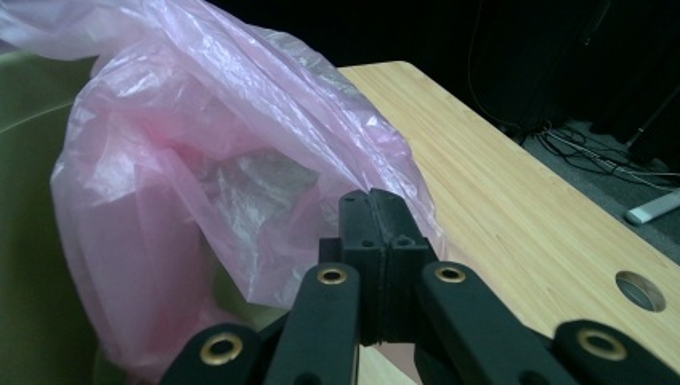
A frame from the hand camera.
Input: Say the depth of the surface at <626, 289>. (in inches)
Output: About 14.8 inches from the camera.
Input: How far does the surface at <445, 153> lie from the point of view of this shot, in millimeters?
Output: Depth: 509 millimeters.
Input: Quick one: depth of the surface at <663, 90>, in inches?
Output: 65.5 inches or so.
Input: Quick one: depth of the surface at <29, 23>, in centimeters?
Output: 17.6 centimeters or so.
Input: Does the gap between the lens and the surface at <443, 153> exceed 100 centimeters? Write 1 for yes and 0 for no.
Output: 0
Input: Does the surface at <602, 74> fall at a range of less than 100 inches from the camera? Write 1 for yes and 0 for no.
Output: 1
